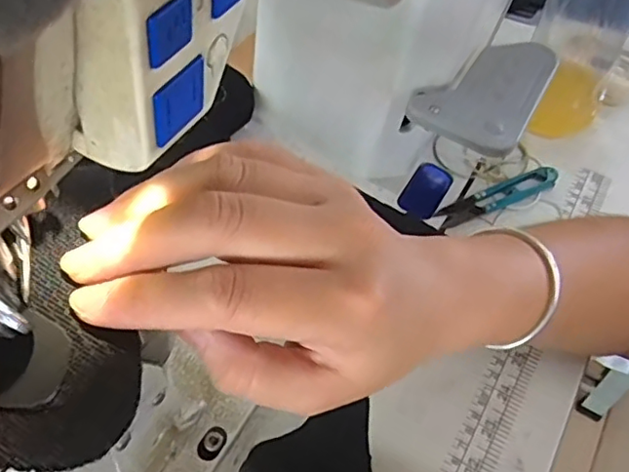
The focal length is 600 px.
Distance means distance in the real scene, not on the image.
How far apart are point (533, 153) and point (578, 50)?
0.440 feet

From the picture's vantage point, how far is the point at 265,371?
18.5 cm

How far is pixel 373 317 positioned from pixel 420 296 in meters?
0.04

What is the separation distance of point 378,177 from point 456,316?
0.24m

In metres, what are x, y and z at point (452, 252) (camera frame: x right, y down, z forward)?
(0.058, 0.007, 0.253)

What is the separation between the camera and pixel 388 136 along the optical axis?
0.42m

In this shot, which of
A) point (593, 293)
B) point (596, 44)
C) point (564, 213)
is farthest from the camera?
point (596, 44)

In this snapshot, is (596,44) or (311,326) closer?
(311,326)

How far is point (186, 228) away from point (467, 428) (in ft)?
0.84

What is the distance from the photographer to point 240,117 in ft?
1.48

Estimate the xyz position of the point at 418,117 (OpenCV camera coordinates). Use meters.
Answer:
(0.064, -0.073, 0.374)

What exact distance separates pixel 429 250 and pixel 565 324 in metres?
0.15

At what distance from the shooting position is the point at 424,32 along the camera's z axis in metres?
0.34

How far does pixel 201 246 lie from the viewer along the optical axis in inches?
6.41

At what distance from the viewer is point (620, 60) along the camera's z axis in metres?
0.54

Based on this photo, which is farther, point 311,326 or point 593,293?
point 593,293

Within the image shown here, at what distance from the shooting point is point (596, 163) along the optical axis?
1.630 feet

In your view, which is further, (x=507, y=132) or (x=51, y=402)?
(x=507, y=132)

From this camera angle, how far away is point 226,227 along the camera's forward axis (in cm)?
16.1

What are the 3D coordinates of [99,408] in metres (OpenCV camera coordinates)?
(-0.058, 0.047, 0.164)

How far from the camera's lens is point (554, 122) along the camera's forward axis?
0.52 m

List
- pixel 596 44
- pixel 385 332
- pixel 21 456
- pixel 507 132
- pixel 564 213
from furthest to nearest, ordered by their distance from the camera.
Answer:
pixel 596 44, pixel 564 213, pixel 507 132, pixel 385 332, pixel 21 456
